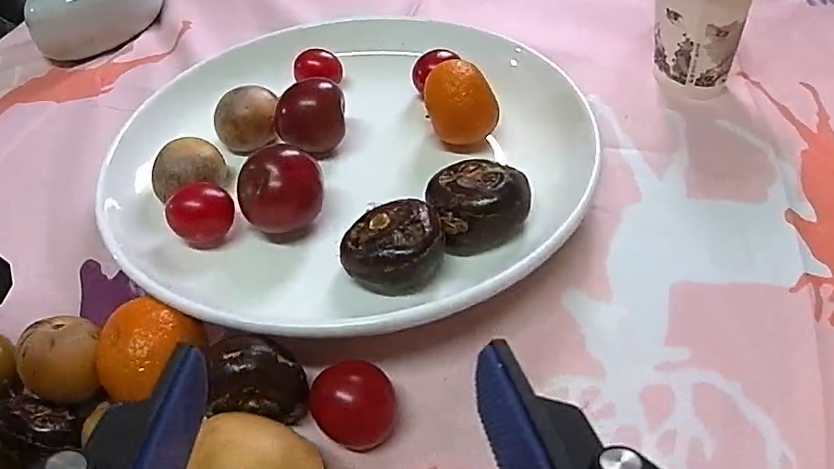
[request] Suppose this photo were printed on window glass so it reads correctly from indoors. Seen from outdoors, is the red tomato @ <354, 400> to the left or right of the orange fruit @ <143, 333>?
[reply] Left
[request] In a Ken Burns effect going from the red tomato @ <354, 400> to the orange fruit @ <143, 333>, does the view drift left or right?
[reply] Left
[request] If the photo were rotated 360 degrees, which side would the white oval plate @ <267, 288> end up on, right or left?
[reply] Left
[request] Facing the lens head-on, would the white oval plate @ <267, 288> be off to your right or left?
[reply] Right
